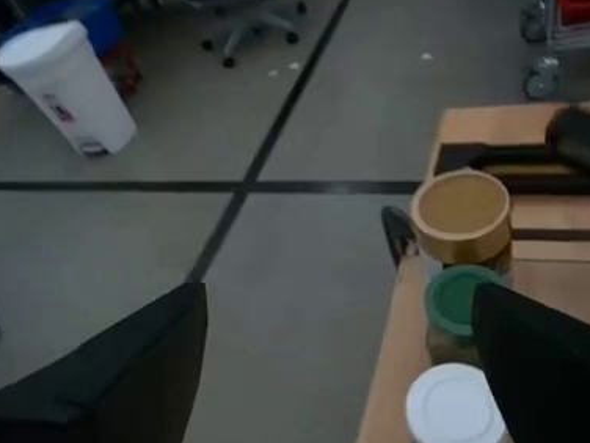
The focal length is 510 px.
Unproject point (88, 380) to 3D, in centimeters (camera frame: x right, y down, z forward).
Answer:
(-2.6, 2.0, 6.4)

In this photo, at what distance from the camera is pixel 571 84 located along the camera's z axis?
1.843 m

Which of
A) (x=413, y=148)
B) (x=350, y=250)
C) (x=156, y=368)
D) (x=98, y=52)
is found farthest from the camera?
(x=98, y=52)

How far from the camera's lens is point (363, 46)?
2.632 m

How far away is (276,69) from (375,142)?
925 millimetres

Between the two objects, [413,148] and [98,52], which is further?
[98,52]

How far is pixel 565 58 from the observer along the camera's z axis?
1.947m

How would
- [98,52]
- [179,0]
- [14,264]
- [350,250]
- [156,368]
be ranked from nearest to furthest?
1. [156,368]
2. [350,250]
3. [14,264]
4. [98,52]
5. [179,0]

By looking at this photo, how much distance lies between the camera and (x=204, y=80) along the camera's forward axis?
9.443 ft

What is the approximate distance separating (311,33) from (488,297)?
3.010 m

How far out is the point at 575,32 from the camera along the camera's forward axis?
1721 mm

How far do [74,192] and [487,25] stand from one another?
2.157 meters

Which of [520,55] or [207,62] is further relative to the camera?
[207,62]

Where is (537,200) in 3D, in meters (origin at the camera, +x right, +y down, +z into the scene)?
(0.293, -0.026, 0.611)

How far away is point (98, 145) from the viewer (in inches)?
103.24

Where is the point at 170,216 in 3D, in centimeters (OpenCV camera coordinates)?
(-52.1, -2.3, 212.6)

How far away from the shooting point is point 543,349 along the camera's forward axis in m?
0.081

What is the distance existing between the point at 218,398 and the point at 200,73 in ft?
6.743

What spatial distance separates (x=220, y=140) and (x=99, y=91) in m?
0.657

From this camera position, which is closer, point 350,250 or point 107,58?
point 350,250

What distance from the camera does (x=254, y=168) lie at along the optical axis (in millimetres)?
2181

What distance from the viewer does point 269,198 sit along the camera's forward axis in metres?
2.014

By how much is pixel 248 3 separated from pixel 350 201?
1954 millimetres
